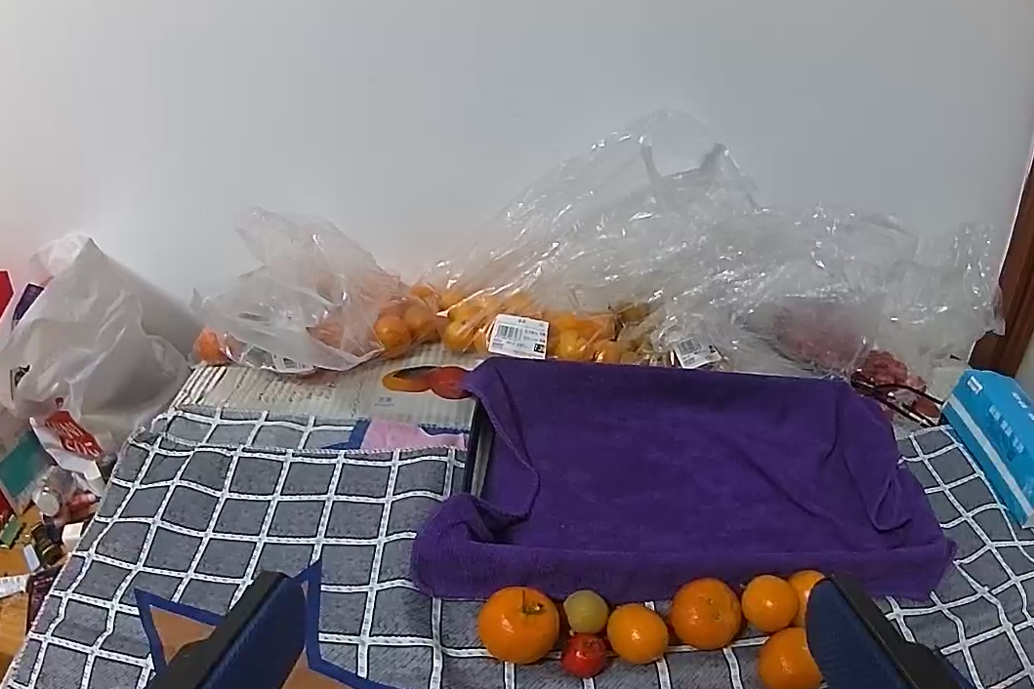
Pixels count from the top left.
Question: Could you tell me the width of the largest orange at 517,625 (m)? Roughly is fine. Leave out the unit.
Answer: 0.04

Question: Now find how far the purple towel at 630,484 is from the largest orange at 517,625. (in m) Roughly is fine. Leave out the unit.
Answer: 0.16

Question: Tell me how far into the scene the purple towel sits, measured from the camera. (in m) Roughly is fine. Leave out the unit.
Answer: 0.43

